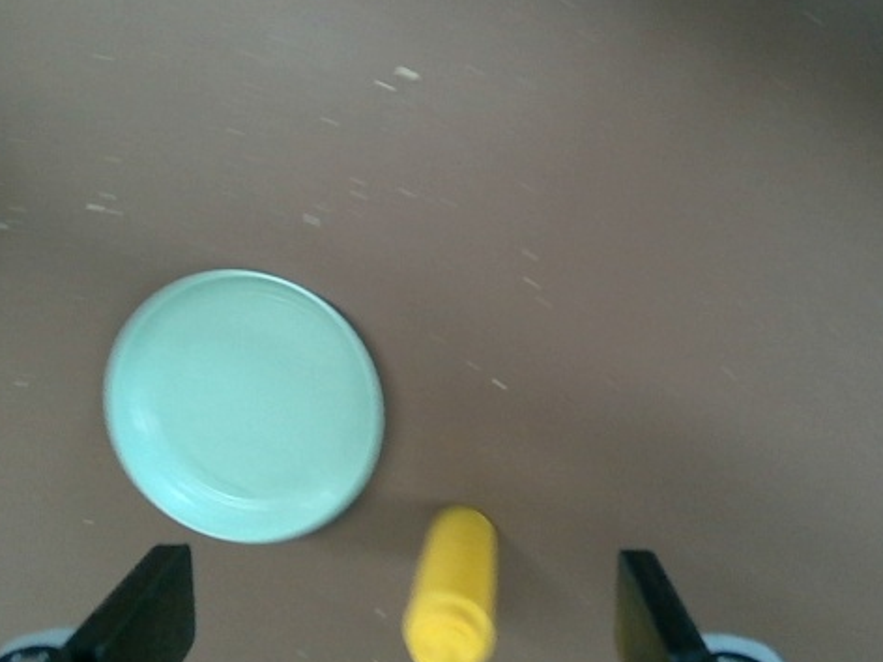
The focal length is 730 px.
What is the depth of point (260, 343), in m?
0.52
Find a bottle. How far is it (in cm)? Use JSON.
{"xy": [455, 593], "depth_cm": 41.2}
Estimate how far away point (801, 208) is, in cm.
49.3
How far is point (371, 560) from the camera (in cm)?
54.5
